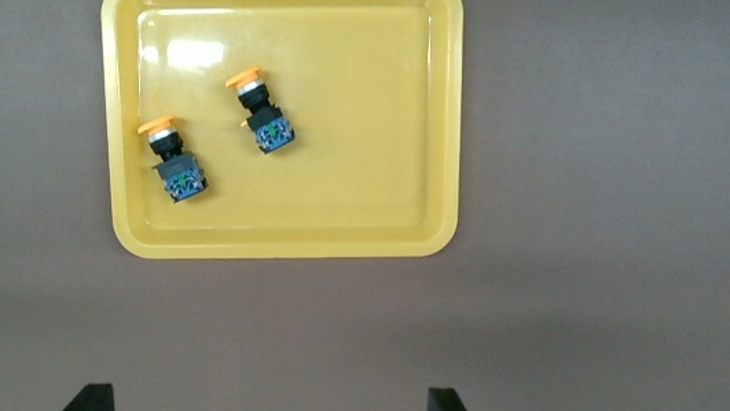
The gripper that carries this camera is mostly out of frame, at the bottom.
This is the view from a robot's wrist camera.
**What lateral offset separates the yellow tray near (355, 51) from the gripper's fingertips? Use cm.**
That's 5.7 centimeters to the right.

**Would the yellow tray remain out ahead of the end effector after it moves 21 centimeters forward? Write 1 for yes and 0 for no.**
1

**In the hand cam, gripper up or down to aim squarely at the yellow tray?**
Direction: up.

